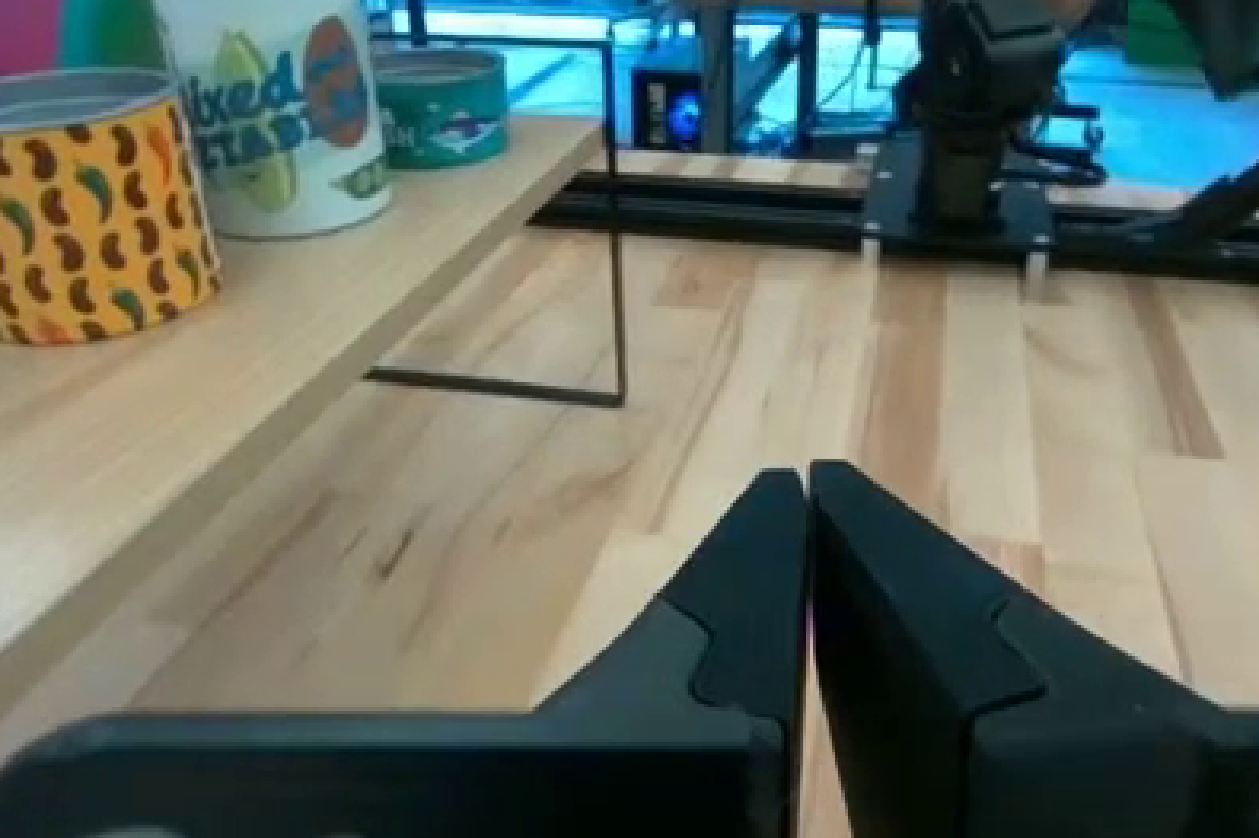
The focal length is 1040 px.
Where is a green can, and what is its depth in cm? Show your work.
Pixel: (444, 93)
Opposite edges: (439, 49), (439, 167)
Apparent size = 167 − 49 = 118 px
Real size ≈ 4.8 cm
Depth = focal length × real size / apparent size = 1040 × 4.8 / 118 = 42.3 cm
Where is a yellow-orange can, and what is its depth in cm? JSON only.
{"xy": [52, 144], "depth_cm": 24.4}
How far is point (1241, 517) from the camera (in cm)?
43.6
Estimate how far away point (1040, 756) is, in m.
0.050
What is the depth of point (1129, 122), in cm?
348.8
